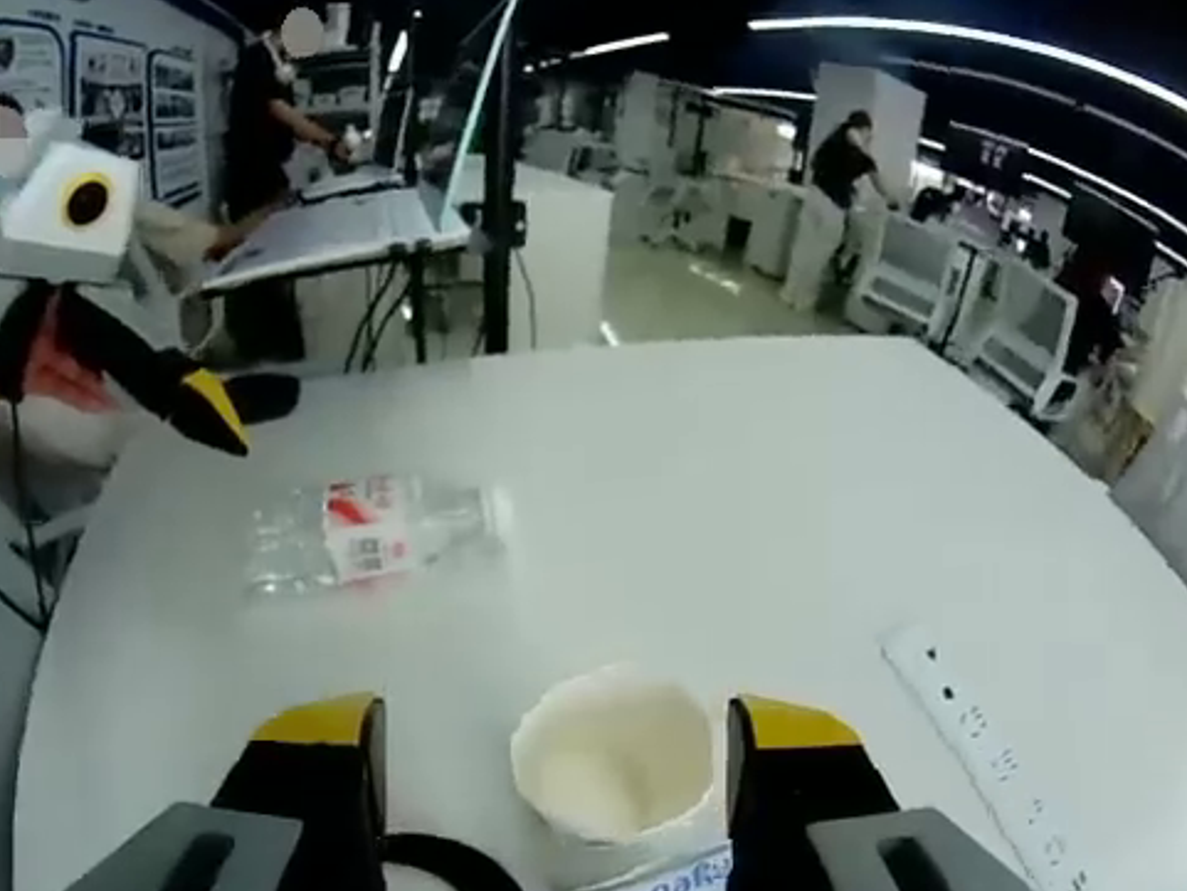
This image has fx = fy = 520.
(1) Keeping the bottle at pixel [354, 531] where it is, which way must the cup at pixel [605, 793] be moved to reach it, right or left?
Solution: Left.
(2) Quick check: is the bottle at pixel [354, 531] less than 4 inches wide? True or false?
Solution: True.
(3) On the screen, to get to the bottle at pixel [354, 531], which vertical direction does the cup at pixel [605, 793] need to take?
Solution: Up.
